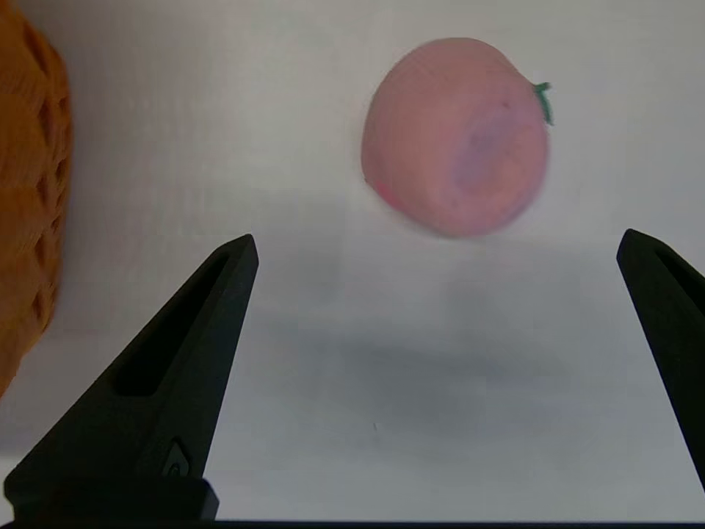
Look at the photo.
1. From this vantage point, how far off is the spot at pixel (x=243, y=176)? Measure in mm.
The camera is 212 millimeters from the spot at pixel (x=243, y=176).
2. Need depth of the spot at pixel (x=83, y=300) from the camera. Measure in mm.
Its depth is about 220 millimeters.
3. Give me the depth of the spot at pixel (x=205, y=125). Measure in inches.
Approximately 8.2 inches.
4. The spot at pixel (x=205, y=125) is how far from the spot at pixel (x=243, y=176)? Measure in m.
Straight line: 0.026 meters.
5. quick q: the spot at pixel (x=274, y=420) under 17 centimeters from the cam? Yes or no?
no
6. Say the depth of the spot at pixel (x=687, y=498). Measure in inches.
I'd say 9.7 inches.
